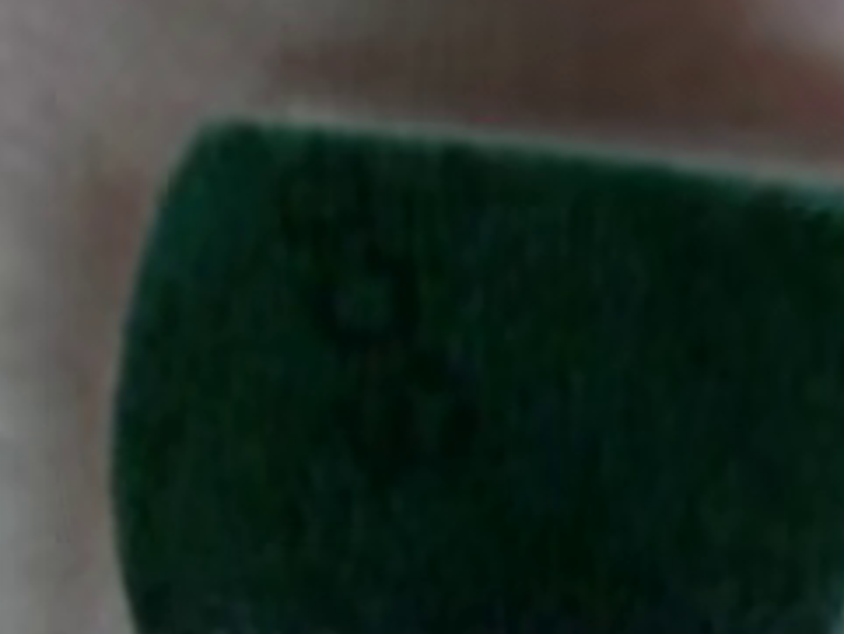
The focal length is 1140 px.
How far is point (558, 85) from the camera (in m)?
0.10
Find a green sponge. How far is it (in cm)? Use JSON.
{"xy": [523, 373], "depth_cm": 8.8}
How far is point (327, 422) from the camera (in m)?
0.09
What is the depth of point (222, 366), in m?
0.09
